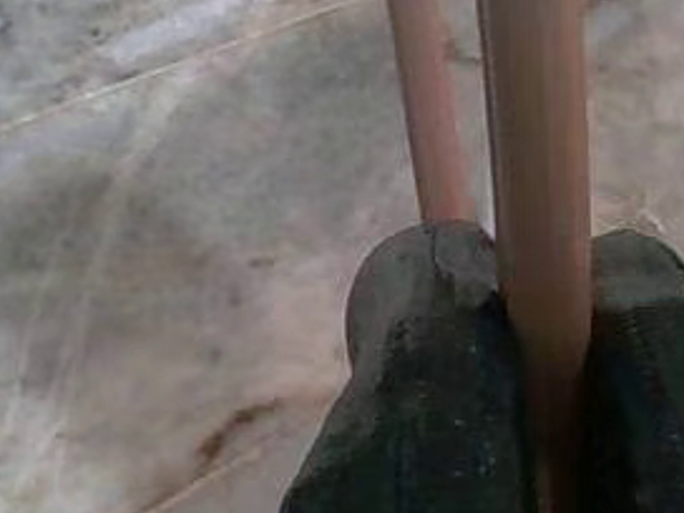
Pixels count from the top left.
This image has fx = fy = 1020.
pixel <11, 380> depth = 79 centimeters.
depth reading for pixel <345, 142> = 94 centimeters.
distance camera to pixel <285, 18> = 92 centimeters.
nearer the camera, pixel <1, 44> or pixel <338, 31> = Pixel <1, 44>.
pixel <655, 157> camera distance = 110 centimeters.
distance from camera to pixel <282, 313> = 89 centimeters.
